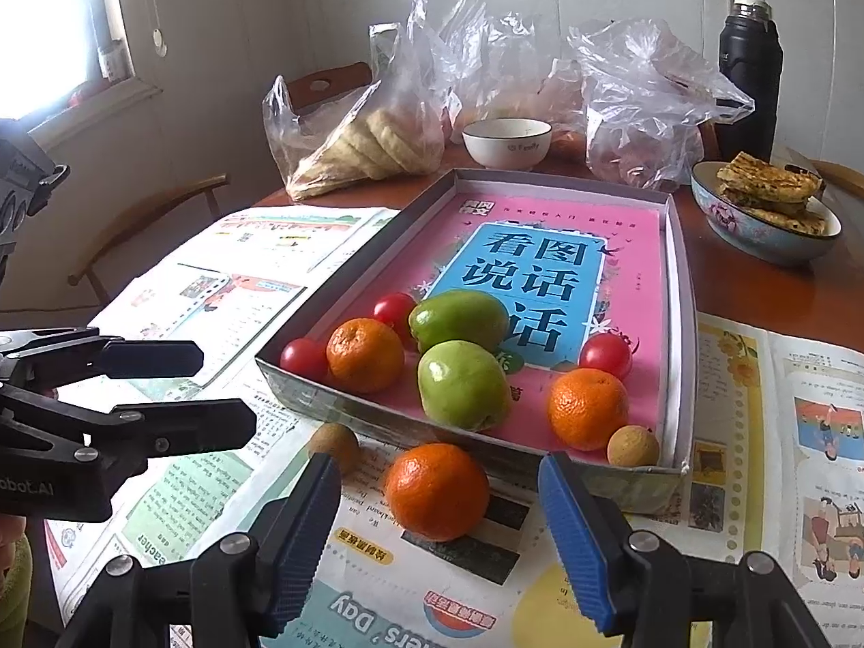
> To slide the blue bowl at (748, 232) toward the centre of the photo, which side of it should I push, left or right?
a: right
b: left
a
> If the wrist turned the camera away from the blue bowl at (748, 232), would it be turning right or left?
a: right
b: left
b
